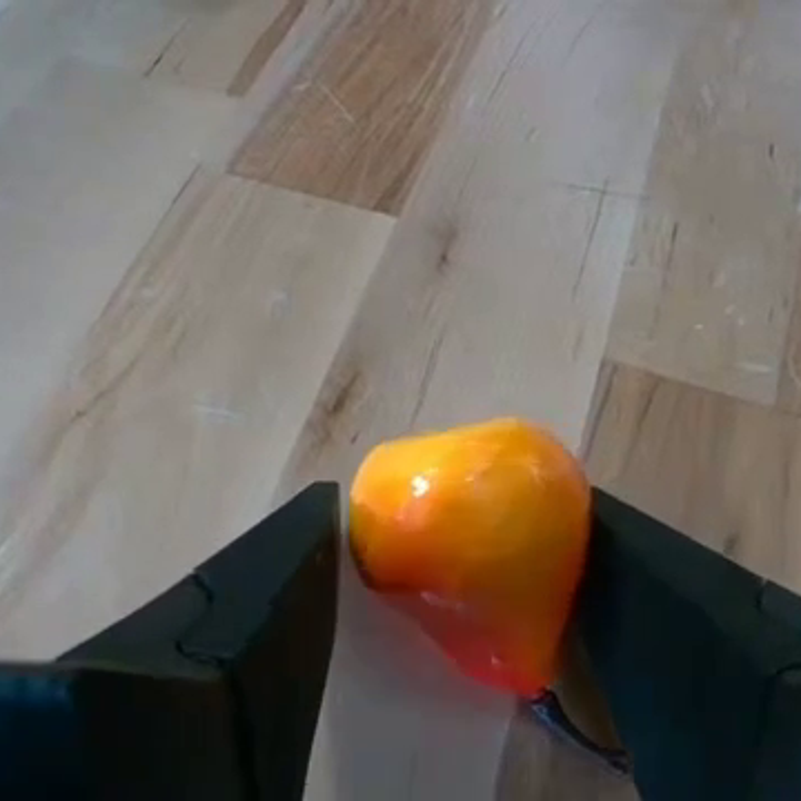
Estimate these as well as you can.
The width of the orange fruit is 2.9 centimeters.
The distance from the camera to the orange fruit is 8.3 centimeters.
